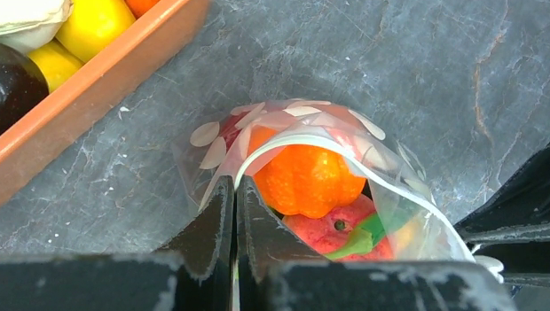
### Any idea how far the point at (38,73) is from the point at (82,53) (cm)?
Around 5.6cm.

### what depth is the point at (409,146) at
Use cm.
It's roughly 39.8cm from the lens.

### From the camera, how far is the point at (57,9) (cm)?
It's about 20.5cm away.

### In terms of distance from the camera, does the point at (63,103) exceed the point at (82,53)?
no

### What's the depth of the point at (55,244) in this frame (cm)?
Depth: 32.1cm.

